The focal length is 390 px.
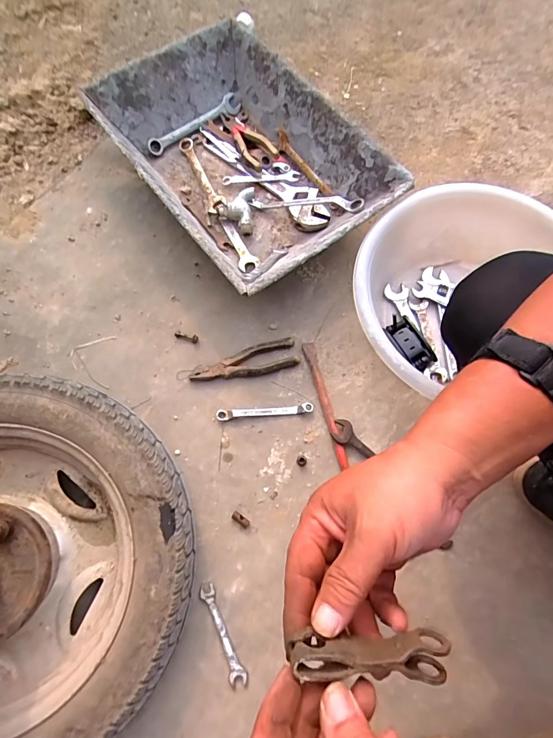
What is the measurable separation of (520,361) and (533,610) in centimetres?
45.7

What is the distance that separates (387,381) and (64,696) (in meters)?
0.544

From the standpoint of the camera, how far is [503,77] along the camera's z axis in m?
0.765

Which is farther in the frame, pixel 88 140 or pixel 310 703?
pixel 88 140

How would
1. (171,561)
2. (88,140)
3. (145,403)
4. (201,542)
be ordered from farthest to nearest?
1. (88,140)
2. (145,403)
3. (201,542)
4. (171,561)

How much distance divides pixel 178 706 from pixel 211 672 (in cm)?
5.0

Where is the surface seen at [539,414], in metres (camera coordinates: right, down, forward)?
(0.162, 0.028, 0.240)

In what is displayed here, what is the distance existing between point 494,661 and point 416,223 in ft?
1.998

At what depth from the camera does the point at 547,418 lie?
24.1cm

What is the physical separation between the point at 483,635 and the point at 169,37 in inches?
47.98

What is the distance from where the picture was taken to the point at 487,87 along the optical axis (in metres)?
0.767

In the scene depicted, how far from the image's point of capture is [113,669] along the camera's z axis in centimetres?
41.1

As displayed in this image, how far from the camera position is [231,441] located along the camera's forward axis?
22.40 inches

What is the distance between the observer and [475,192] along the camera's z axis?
1.873ft

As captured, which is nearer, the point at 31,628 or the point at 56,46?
the point at 31,628

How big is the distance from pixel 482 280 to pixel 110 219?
0.602 meters

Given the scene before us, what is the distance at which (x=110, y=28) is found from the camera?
829 millimetres

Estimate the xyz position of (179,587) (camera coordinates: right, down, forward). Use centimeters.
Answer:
(-11.1, 24.9, 44.5)

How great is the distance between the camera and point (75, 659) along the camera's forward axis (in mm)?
433

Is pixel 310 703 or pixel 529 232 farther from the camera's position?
pixel 529 232

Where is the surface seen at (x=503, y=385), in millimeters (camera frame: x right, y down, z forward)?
(143, 10, 246)

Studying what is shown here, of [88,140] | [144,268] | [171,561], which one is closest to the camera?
[171,561]

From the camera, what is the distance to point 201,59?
0.703 meters
